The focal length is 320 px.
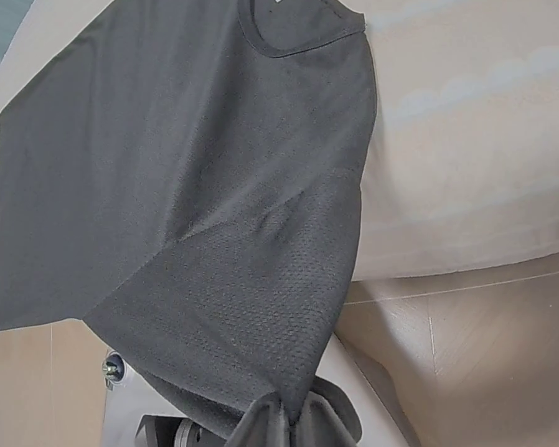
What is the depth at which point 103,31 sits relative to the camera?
378 mm

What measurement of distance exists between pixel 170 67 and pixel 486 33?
0.863ft

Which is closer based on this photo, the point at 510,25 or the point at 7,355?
the point at 510,25

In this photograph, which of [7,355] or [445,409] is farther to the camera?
[7,355]

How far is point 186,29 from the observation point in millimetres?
287

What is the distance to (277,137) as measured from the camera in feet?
0.689

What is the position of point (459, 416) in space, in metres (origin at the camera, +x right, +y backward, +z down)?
(0.295, -0.435, 0.315)

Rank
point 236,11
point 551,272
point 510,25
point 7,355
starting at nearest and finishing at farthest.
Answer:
point 510,25 → point 236,11 → point 551,272 → point 7,355

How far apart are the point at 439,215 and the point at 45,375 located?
4.369 feet

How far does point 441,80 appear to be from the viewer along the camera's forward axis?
0.562 feet

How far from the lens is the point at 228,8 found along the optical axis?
0.876 feet

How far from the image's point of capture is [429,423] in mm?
452

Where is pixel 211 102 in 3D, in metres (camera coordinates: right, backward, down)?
(-0.051, -0.233, -0.092)

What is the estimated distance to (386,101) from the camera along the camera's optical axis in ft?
0.604

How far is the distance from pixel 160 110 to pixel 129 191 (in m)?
0.078

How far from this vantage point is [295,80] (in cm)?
21.7

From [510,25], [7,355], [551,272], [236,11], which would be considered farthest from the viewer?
[7,355]

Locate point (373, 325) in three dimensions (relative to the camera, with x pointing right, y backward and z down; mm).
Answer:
(167, -544, 181)

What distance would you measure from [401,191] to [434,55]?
3.51 inches

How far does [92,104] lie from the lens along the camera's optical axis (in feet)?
1.113

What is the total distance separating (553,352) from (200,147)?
0.587 metres

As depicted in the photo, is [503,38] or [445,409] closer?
[503,38]

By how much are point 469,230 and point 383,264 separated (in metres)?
0.089
